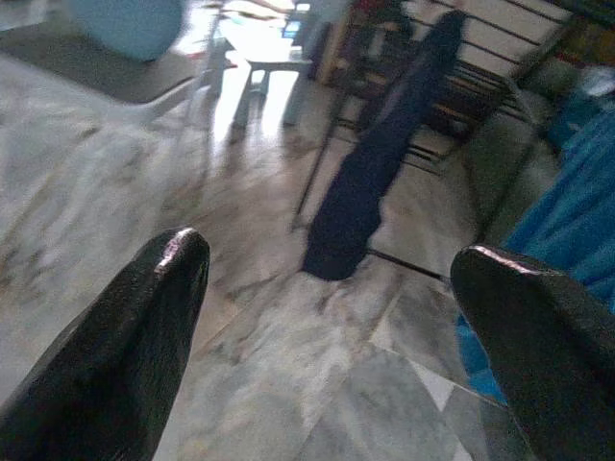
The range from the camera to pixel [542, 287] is 7 centimetres.
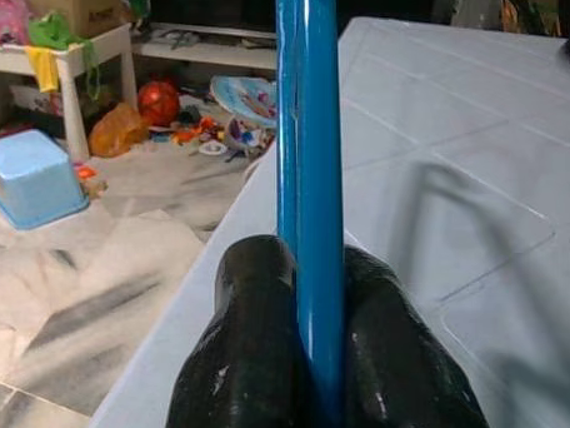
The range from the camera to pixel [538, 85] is 53 centimetres.
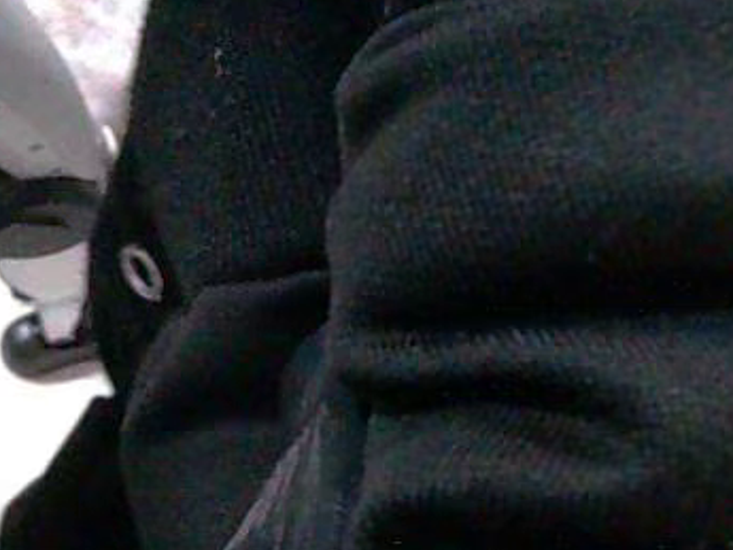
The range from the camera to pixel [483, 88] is 6 centimetres.
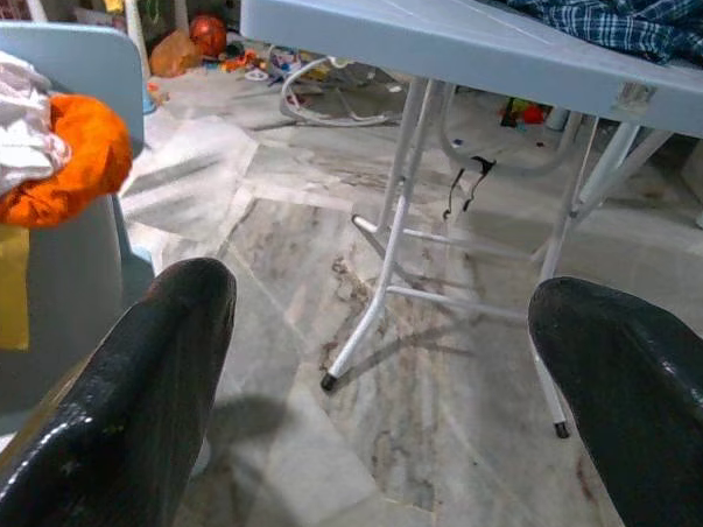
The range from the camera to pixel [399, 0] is 53 centimetres.
